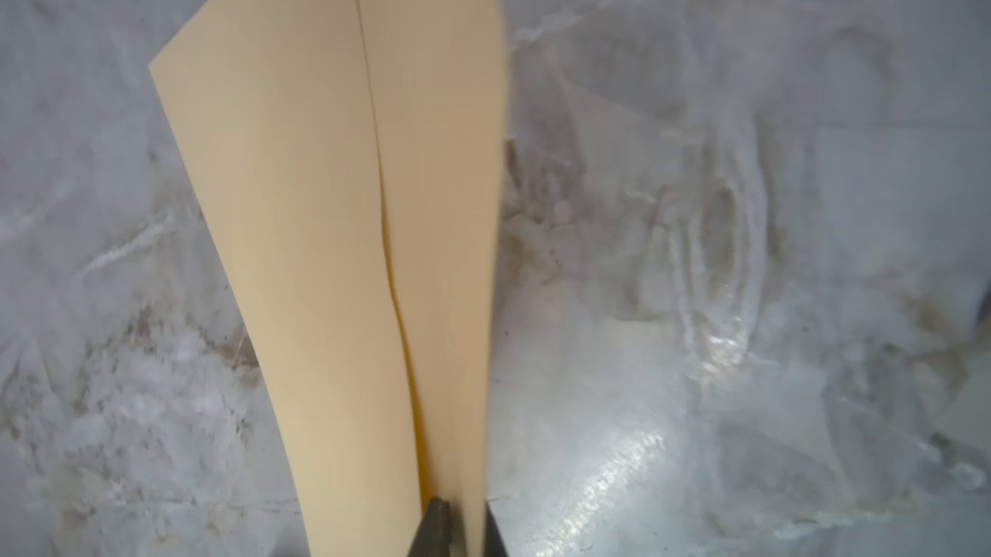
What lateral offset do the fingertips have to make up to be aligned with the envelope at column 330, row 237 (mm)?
52 mm to the left
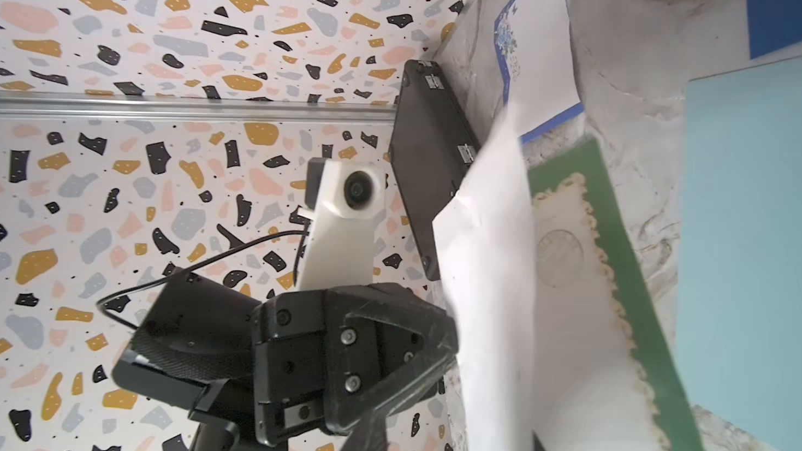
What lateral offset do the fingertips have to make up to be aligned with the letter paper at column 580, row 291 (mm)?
45 mm to the right
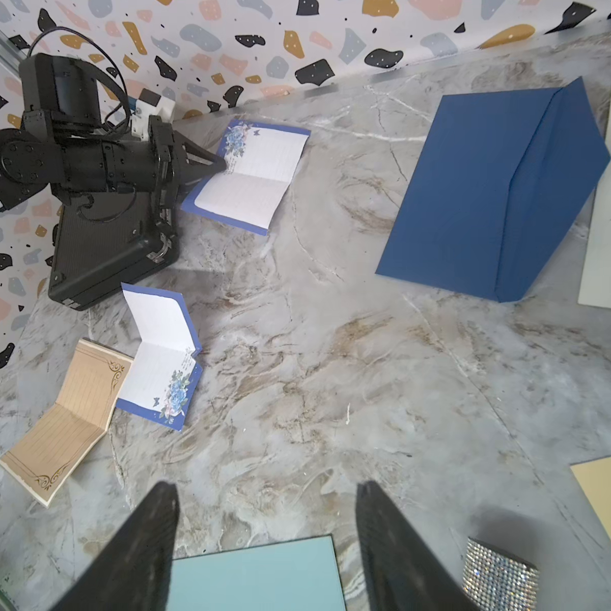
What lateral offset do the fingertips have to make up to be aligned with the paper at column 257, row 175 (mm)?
19 mm to the left
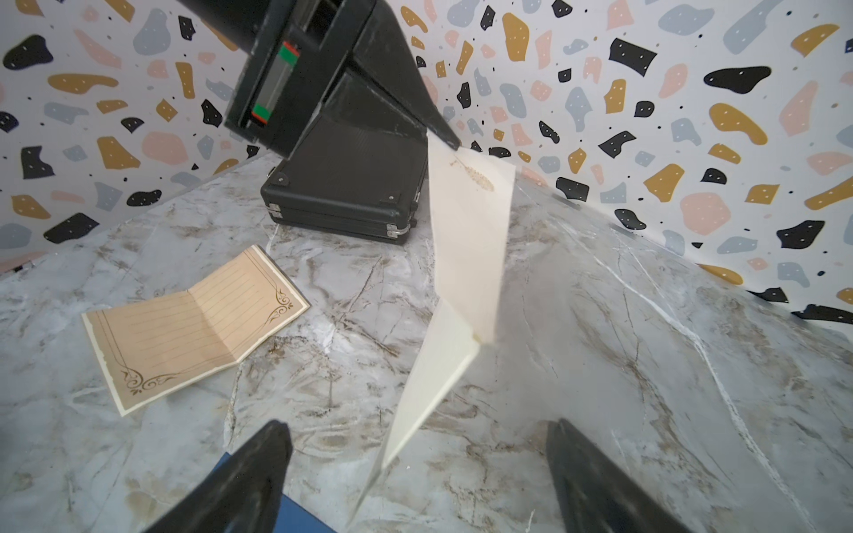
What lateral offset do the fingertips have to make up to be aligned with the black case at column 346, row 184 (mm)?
105 mm to the left
